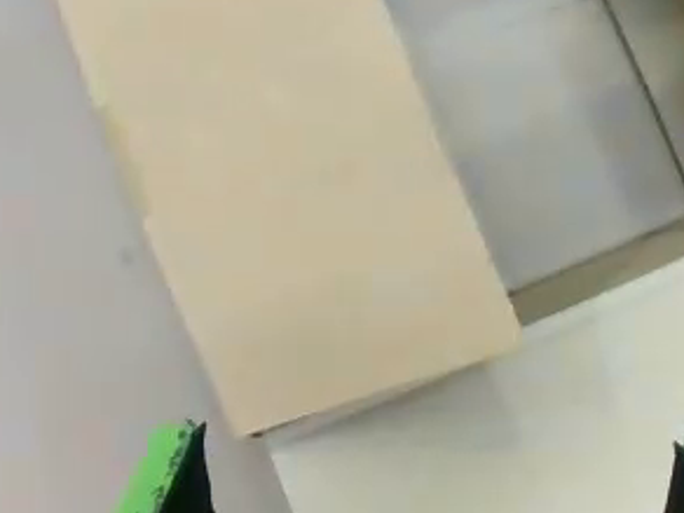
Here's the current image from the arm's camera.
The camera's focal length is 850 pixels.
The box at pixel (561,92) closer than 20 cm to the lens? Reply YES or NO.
NO
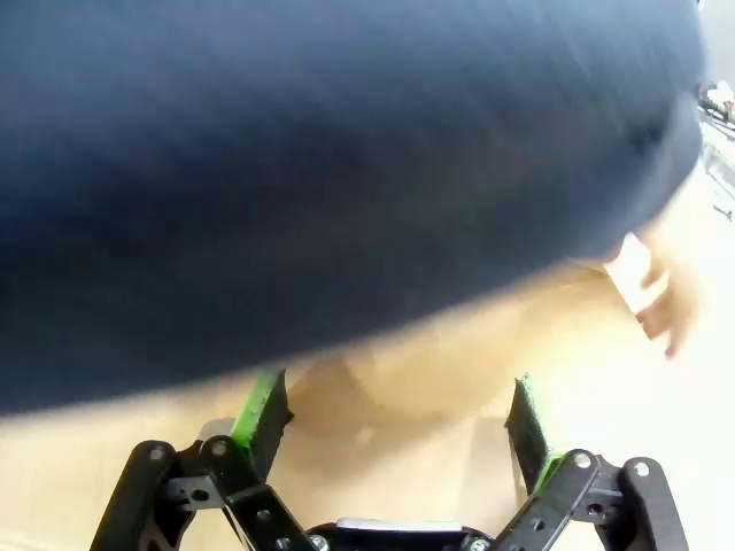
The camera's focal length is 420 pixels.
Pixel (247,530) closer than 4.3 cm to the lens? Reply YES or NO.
NO
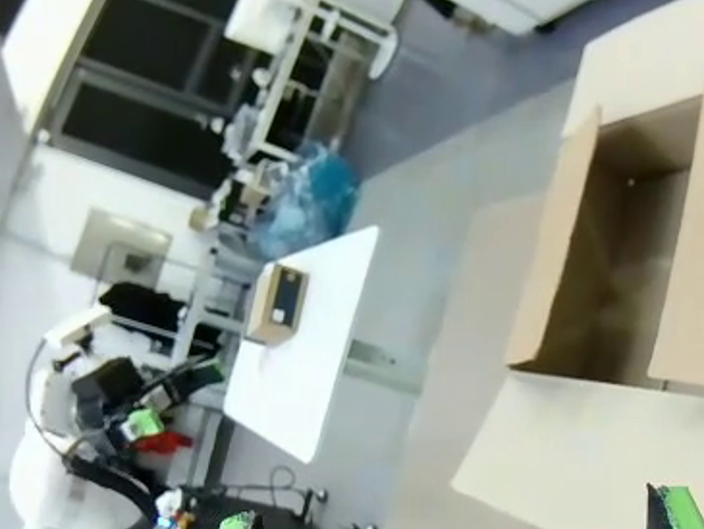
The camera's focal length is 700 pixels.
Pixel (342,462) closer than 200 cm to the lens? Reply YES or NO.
NO
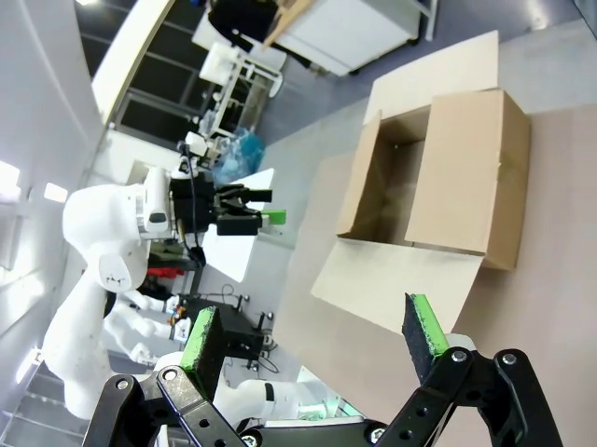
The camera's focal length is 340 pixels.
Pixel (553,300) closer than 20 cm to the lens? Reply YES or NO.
NO
